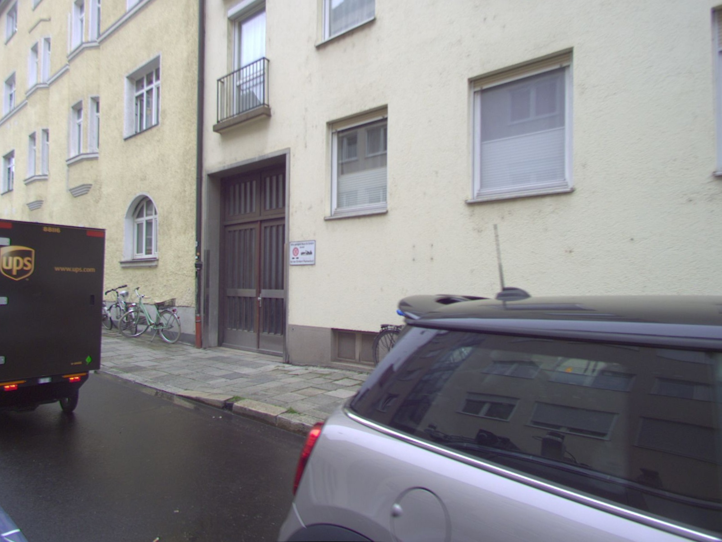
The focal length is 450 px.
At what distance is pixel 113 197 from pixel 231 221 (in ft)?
16.1

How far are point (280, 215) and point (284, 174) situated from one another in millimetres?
764

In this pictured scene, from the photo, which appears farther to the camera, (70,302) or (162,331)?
(162,331)

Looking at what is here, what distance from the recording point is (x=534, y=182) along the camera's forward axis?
538 centimetres

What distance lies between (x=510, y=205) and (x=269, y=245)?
187 inches

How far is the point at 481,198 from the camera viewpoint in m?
5.66

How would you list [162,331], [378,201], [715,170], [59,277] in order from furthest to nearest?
1. [162,331]
2. [378,201]
3. [715,170]
4. [59,277]

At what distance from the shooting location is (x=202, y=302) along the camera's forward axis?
913 cm

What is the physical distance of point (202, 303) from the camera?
30.0ft

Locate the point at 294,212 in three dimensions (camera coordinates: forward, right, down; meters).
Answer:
(7.57, -1.12, -0.96)

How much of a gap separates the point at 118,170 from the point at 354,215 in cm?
833

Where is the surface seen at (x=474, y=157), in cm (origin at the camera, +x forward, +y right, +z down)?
(583, 143, -140)

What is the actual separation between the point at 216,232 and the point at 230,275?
0.94 m

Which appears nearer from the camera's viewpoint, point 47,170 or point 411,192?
point 411,192

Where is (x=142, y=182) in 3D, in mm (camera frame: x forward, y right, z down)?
(10860, -5436, -2132)

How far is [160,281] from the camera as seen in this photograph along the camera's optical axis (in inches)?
402

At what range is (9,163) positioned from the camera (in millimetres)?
19063

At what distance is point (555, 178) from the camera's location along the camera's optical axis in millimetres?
5266

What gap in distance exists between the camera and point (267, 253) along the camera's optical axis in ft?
28.6

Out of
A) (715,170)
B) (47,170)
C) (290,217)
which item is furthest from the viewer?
(47,170)

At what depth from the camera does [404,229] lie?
20.6ft

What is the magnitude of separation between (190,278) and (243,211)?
1.86 m
